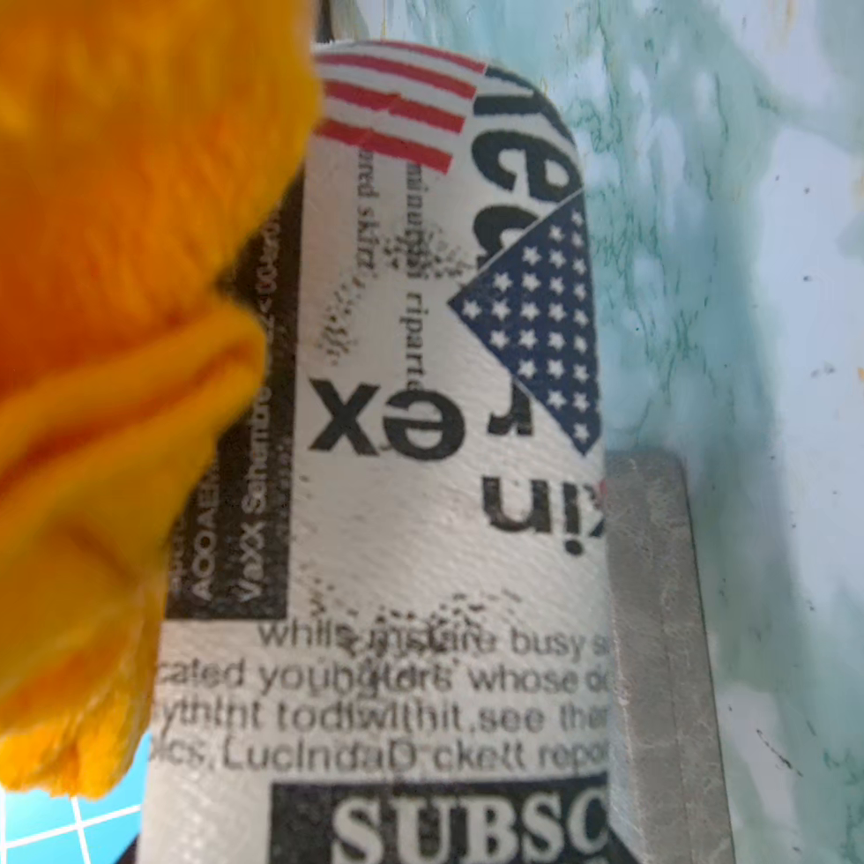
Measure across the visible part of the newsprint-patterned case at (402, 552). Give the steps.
Real size ≈ 5.2 cm
Opposite edges: (178, 547), (605, 557)
Size in the image = √((605 − 178)² + (557 − 547)²) = 427 px
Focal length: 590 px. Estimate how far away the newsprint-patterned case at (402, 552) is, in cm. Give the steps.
Depth = focal length × real size / size in the image = 590 × 5.2 / 427 = 7.2 cm
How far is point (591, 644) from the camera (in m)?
0.072
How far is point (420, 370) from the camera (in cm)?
7.3
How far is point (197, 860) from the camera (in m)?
0.062
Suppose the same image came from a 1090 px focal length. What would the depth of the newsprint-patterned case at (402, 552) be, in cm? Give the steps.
Depth = focal length × real size / size in the image = 1090 × 5.2 / 427 = 13.3 cm
